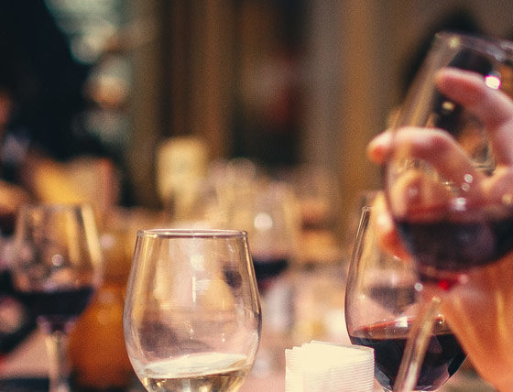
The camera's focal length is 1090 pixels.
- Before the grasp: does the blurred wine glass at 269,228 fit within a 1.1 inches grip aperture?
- nope
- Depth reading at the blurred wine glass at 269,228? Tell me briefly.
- About 44.3 inches.
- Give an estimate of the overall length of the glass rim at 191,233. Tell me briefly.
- Probably 2.5 inches.
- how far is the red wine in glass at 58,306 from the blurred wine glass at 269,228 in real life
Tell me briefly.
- Best guess: 12.8 inches.
